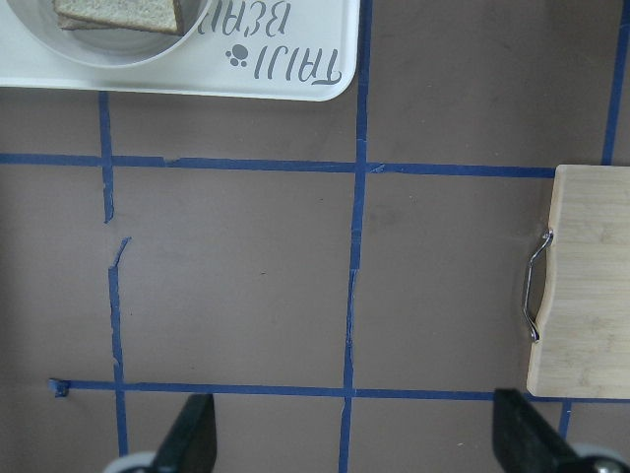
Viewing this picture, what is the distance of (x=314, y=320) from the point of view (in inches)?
18.68

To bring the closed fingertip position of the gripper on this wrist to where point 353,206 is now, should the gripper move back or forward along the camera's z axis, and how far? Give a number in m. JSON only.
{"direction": "forward", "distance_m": 0.291}

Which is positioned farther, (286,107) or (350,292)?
(350,292)

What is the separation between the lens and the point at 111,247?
1.487 ft

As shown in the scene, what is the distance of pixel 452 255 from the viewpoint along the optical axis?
0.460 metres

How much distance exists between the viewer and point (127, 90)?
421mm

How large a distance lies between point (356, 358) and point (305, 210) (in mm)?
166

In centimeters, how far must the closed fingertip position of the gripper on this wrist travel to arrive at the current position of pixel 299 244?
30.4

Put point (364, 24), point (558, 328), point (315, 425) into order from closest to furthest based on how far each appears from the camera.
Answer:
1. point (364, 24)
2. point (558, 328)
3. point (315, 425)

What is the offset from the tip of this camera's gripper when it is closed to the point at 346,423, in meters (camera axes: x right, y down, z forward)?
(0.021, 0.145, 0.338)

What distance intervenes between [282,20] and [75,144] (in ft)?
0.747

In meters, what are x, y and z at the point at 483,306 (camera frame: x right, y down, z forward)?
(0.171, 0.072, 0.470)

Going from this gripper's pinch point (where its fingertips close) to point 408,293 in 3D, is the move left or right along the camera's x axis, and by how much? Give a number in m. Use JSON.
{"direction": "right", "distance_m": 0.081}

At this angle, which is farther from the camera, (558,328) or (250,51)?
(558,328)

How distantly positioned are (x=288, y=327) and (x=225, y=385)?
0.095 meters

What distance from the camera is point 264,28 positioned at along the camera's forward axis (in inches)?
16.41

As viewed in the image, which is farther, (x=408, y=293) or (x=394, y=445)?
(x=394, y=445)

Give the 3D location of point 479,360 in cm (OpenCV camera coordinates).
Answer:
(17.1, 13.0, 48.2)

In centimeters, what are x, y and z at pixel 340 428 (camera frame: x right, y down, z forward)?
(2.5, 20.9, 49.9)

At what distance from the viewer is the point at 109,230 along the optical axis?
45.0 cm

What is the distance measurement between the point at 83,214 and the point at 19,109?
113 millimetres

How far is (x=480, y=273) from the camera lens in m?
0.463

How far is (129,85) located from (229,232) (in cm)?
16.5

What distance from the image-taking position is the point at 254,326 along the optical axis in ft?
1.558

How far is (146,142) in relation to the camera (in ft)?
1.434

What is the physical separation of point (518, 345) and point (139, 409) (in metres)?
0.409

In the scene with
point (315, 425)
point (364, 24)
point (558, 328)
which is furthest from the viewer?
point (315, 425)
